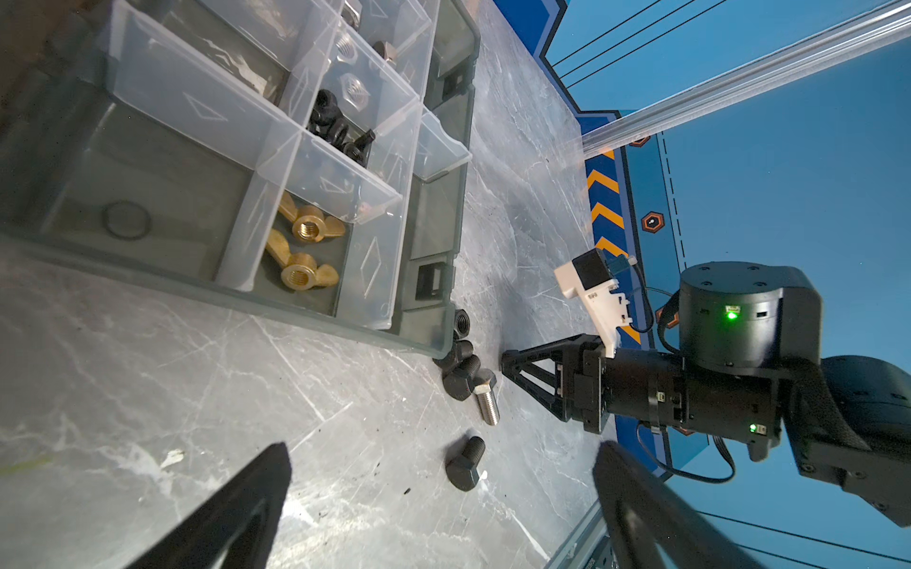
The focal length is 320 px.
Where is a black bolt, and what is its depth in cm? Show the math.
Position in the image: (463, 477)
Edge pixels: (453, 483), (485, 449)
Span in pixels = √((485 - 453)² + (483 - 449)²) = 47 px
Real span ≈ 3.8 cm
Depth = focal length × real span / span in pixels = 320 × 3.8 / 47 = 25.9 cm
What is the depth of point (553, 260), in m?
0.512
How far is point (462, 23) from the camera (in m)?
0.305
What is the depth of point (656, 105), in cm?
69.6
